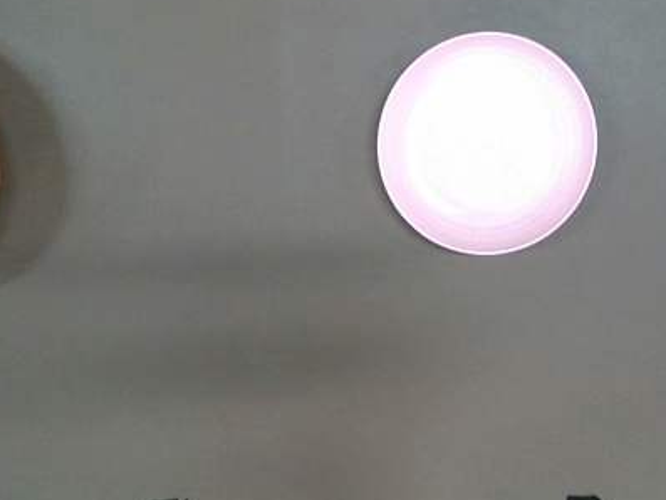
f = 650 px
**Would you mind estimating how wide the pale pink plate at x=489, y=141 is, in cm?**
Roughly 19.9 centimeters

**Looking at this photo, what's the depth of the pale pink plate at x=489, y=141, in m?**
Roughly 0.599 meters

